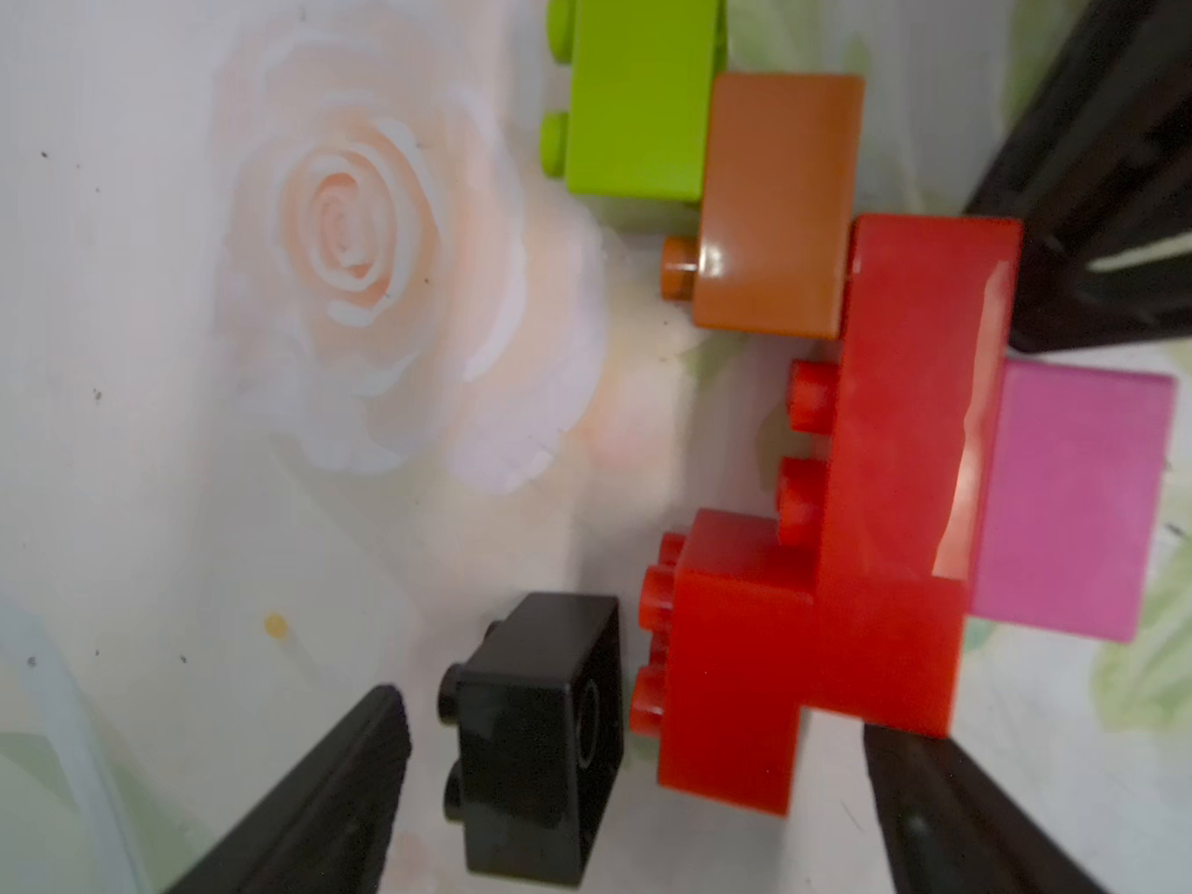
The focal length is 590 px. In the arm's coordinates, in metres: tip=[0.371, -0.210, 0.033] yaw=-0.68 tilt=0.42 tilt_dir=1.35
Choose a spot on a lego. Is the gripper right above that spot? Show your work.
Lego: at (534, 697)
Going straight down, the gripper lands at: (642, 720)
Offset right in the picture ≈ -0.018 m
Offset up in the picture ≈ 0.003 m
Picture right, in the arm's axes = (cos(yaw), sin(yaw)) = (cos(-0.68), sin(-0.68)) = (0.778, -0.629)
Picture up, in the arm's axes = (-sin(yaw), cos(yaw)) = (0.629, 0.778)
Move = offset right × picture right + offset up × picture up = -0.018 × (0.778, -0.629) + 0.003 × (0.629, 0.778) = (-0.012, 0.014) m
Goal = tip + move = (0.371, -0.210) + (-0.012, 0.014) = (0.359, -0.196) m
Distance to move = √((-0.012)² + 0.014²) = 0.018 m
Lined up (within 0.02 m)? 0.018 < 0.02, so yes
